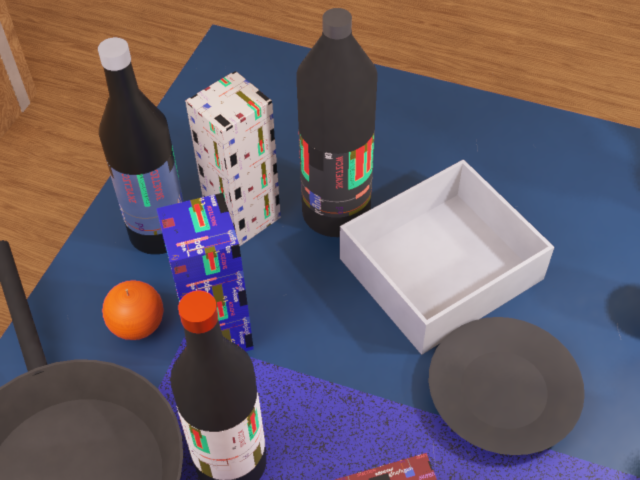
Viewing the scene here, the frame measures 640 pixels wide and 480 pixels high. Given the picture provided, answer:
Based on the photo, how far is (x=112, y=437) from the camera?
983 millimetres

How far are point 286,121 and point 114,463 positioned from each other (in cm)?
53.2

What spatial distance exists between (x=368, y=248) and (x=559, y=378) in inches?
10.94

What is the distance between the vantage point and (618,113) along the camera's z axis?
2119 millimetres

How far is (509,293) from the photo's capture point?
1.072 m

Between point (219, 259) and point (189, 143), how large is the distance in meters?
0.389

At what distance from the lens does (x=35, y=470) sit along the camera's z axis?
961 millimetres

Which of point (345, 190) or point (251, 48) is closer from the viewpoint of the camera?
point (345, 190)

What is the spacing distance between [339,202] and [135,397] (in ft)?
1.073

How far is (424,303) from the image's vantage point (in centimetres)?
108.3

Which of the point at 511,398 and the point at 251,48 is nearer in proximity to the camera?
the point at 511,398

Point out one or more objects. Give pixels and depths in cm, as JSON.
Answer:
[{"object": "box", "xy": [237, 151], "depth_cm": 101.5}]

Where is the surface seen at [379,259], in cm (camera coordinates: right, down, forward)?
(7.3, 2.4, 112.2)

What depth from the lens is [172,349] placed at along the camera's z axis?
105.2cm

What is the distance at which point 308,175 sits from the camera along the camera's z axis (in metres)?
1.076

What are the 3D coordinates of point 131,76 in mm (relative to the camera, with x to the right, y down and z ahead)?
(-194, -168, 940)

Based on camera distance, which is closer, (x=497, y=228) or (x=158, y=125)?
(x=158, y=125)

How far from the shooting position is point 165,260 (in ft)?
3.703
